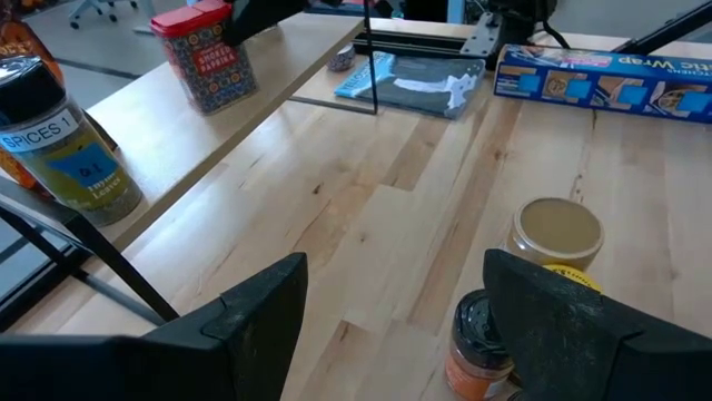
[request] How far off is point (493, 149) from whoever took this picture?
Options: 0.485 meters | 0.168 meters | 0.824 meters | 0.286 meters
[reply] 0.485 meters
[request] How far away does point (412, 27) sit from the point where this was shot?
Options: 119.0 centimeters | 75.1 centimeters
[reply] 75.1 centimeters
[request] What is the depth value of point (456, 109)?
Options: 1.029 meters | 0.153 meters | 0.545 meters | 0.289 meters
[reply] 0.545 meters
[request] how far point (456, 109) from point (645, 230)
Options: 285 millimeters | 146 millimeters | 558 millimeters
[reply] 285 millimeters
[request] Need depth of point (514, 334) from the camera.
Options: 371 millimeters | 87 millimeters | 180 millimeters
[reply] 87 millimeters
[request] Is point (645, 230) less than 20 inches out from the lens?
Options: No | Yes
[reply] Yes
